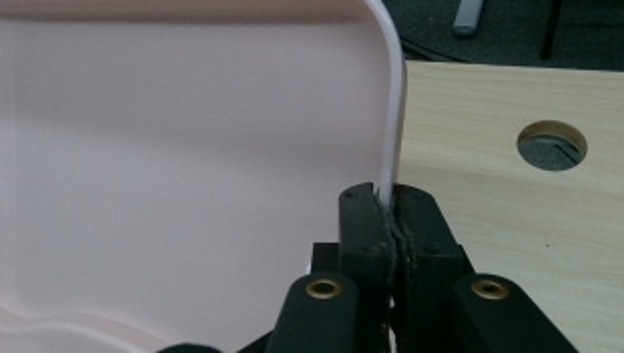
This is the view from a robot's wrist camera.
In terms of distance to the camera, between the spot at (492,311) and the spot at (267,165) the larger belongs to the spot at (267,165).
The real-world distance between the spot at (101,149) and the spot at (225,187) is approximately 7 cm.
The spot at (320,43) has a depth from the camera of 15 cm.
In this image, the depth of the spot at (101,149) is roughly 20 cm.
